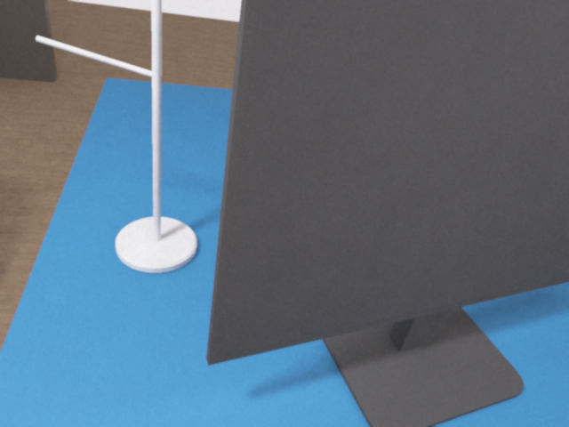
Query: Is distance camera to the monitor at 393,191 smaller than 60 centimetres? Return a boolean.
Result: True
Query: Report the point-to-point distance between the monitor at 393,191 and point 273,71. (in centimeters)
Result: Just about 15.3 centimetres.
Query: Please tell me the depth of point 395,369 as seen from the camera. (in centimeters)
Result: Depth: 54.7 centimetres.
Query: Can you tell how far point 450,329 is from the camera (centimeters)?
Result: About 61.3 centimetres from the camera.
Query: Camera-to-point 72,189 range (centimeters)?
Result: Depth: 74.1 centimetres.
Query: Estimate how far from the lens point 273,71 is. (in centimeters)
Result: 26.9 centimetres, roughly.
